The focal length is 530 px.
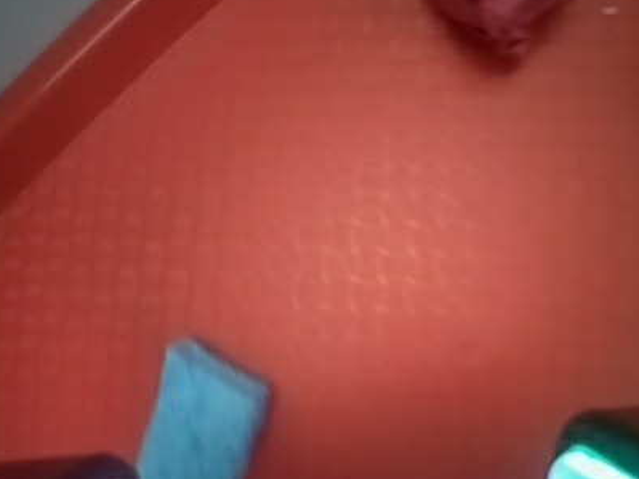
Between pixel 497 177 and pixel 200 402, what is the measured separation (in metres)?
0.10

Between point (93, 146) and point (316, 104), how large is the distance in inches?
2.65

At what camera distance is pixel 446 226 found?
0.15 m

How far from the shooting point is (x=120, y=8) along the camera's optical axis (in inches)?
6.26

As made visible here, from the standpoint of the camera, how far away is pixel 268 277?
150mm

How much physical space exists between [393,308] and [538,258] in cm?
4.2

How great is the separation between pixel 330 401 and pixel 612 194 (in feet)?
0.32

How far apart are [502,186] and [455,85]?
0.104ft

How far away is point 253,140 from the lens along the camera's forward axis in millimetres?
157

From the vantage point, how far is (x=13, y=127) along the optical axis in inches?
6.27

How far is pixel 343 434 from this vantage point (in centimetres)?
14.0

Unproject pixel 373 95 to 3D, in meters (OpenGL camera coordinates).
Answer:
(0.015, 0.041, -0.154)

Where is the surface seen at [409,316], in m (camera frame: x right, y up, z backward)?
(0.024, -0.021, -0.143)

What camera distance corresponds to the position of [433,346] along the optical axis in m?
0.14

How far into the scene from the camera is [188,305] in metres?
0.15

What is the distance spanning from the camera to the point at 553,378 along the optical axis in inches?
5.32

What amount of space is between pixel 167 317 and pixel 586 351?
117 mm

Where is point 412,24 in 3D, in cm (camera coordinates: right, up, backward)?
(2.7, 6.2, -15.6)
